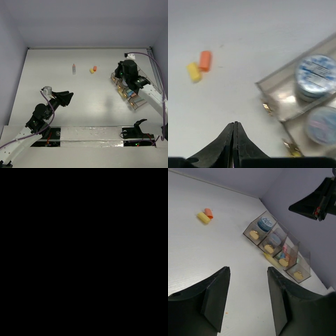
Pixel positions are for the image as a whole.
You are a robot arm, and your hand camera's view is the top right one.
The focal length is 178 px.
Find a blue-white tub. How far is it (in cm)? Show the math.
Position in the image: (316, 75)
Endpoints: (313, 55), (322, 96)
Size in pixels = sqrt((322 - 313)**2 + (96 - 55)**2) = 42 px
Real size ~ 6.3 cm
Depth = focal length * real size / size in pixels = 178 * 6.3 / 42 = 26.7 cm
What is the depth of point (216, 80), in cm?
38.5
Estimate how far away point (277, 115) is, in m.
0.329
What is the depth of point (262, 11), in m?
0.387
